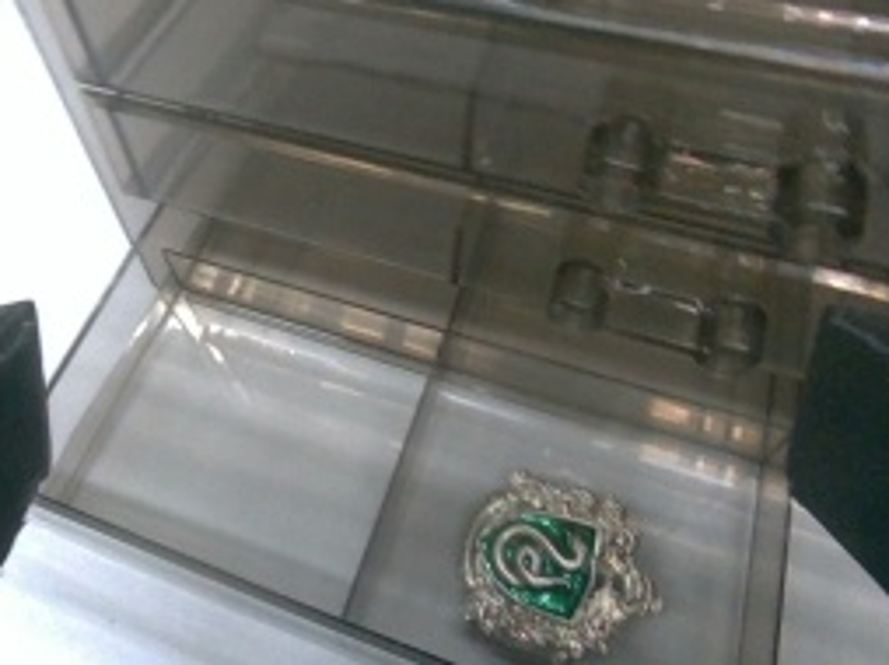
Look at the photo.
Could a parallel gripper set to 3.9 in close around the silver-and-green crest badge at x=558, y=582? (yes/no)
Yes

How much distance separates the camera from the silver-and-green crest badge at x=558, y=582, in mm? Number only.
152

